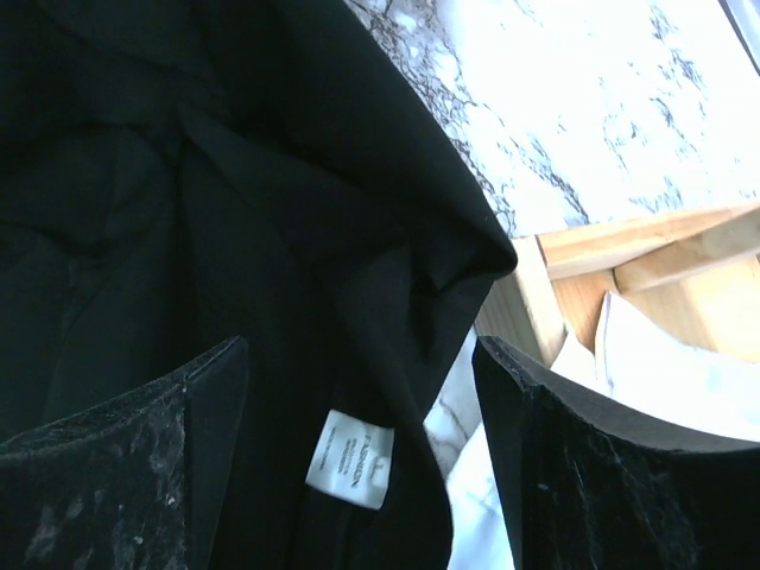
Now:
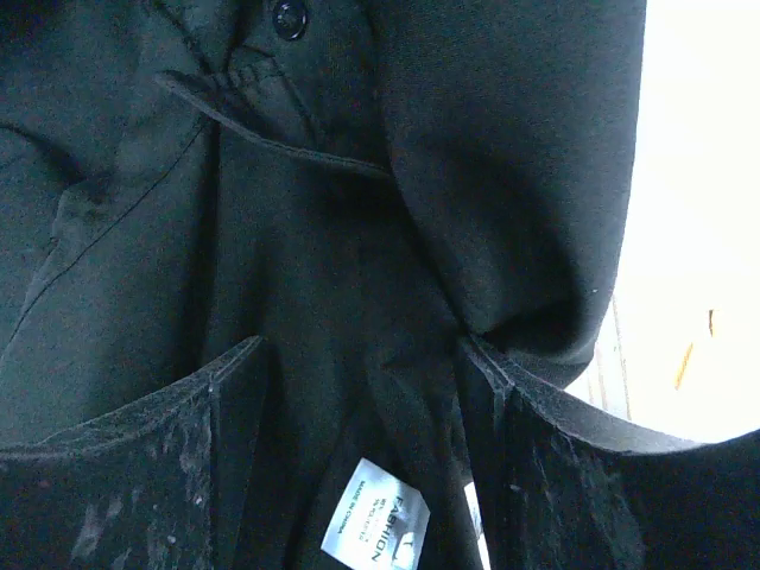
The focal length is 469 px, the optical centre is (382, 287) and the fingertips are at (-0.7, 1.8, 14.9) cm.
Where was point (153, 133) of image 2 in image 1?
[132, 207]
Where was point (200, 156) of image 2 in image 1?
[170, 214]
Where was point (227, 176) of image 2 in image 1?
[195, 221]
